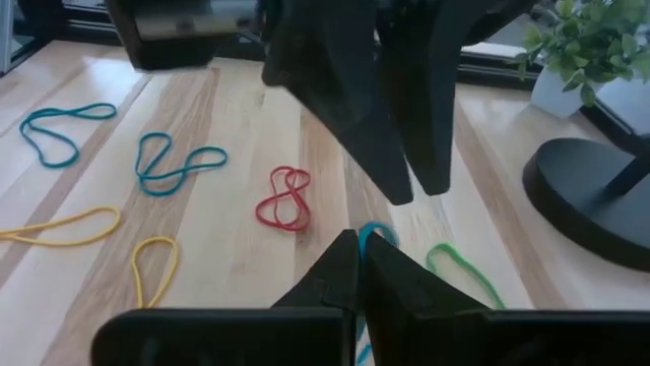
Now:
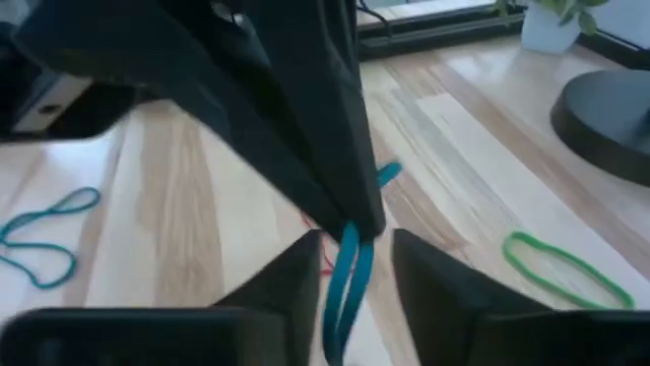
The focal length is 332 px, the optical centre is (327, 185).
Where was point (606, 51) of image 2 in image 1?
[605, 128]
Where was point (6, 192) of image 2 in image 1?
[45, 89]
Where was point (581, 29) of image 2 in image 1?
[582, 100]
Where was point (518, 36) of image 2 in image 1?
[529, 92]
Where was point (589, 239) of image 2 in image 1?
[506, 270]
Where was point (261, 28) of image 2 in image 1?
moved
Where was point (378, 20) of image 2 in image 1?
hidden
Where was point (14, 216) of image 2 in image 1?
[45, 108]
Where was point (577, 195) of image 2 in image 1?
[514, 235]
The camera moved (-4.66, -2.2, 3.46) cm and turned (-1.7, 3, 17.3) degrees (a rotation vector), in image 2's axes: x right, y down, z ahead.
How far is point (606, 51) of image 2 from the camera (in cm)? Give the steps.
In image 1: (605, 128)
Lens distortion: small
With the camera's turn undone = (605, 128) rotated by (1.7, -3, -17.3) degrees = (550, 45)
Shift in x = 550 - 606 = -56 px
Pixels from centre = 550 - 327 = 223 px
Depth = (focal length · move right - pixels from centre · move ahead) / shift = (332 · (-4.66) - 223 · 3.46) / (-56) = (-1547.12 - 771.58) / (-56) = -2318.7 / (-56) = 41.4 cm
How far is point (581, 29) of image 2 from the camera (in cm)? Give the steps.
In image 1: (582, 100)
Lens distortion: small
With the camera's turn undone = (582, 100) rotated by (1.7, -3, -17.3) degrees = (521, 25)
Shift in x = 521 - 581 = -60 px
Pixels from centre = 521 - 327 = 194 px
Depth = (focal length · move right - pixels from centre · move ahead) / shift = (332 · (-4.66) - 194 · 3.46) / (-60) = (-1547.12 - 671.24) / (-60) = -2218.36 / (-60) = 37.0 cm
